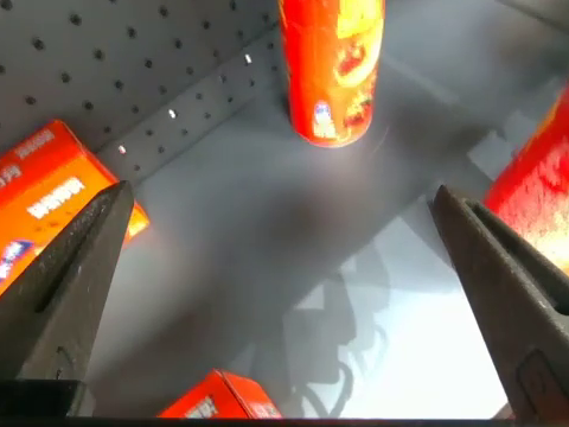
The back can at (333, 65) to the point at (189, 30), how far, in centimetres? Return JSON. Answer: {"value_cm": 9.4}
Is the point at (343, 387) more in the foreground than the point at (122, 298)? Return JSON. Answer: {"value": true}
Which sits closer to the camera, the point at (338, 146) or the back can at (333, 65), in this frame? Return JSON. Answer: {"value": "back can at (333, 65)"}
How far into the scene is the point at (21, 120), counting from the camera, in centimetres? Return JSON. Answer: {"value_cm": 19.7}
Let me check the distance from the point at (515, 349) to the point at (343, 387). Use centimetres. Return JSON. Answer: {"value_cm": 16.1}
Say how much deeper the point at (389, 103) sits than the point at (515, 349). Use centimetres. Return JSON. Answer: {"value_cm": 24.2}
